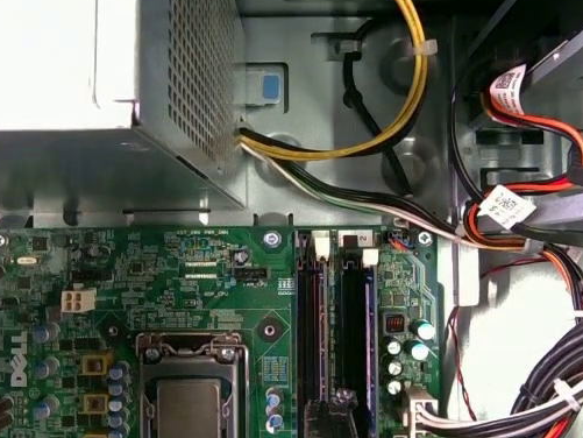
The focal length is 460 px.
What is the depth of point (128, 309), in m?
0.221
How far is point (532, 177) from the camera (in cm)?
22.5
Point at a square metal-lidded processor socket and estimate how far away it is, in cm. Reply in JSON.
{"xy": [189, 403], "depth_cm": 21.3}
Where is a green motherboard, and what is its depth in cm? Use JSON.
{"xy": [108, 357], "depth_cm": 21.6}
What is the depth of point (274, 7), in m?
0.227
